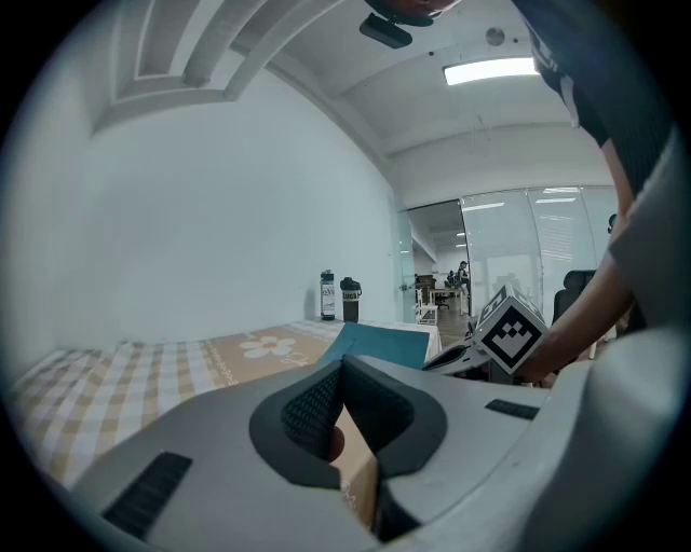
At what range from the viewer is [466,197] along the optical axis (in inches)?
90.78

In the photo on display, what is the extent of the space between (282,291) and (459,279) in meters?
4.488

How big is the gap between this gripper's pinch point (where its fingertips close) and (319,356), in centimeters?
34.2

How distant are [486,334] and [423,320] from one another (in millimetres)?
4291

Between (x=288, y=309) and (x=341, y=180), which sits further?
(x=341, y=180)

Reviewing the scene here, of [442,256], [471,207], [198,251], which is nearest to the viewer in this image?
[198,251]

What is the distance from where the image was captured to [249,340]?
486 millimetres

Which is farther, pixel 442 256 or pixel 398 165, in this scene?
pixel 442 256

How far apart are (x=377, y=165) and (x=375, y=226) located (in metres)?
1.624

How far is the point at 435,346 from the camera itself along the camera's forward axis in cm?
49.8

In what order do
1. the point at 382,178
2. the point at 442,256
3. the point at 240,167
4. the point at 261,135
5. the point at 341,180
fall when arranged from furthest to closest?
1. the point at 442,256
2. the point at 382,178
3. the point at 341,180
4. the point at 261,135
5. the point at 240,167

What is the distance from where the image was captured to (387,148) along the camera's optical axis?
2.626 metres

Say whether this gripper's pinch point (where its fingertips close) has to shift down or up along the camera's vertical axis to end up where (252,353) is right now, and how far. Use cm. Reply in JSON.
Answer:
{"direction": "down", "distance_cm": 16.4}

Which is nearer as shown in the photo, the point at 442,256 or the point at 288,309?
the point at 288,309

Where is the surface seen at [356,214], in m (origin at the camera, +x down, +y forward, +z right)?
(-0.535, 1.364, 0.088)

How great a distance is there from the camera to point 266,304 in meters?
0.657

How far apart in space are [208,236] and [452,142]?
379.8 cm

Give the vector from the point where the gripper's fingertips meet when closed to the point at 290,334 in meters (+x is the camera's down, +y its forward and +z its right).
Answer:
(0.170, 0.460, -0.216)

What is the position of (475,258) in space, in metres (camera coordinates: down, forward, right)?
(-0.294, 2.375, 2.225)

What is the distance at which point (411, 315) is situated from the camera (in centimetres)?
250.2

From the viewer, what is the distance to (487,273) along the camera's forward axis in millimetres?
2292

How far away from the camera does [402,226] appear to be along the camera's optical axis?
248.6 centimetres

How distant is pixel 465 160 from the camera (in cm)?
214.3

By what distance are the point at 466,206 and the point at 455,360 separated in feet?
10.421

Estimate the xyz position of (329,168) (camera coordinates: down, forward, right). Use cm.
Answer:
(-79.5, 108.1, -12.6)

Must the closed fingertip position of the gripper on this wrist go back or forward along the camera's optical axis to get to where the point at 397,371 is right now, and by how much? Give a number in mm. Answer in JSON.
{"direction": "back", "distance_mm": 29}

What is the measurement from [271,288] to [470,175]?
3.411m
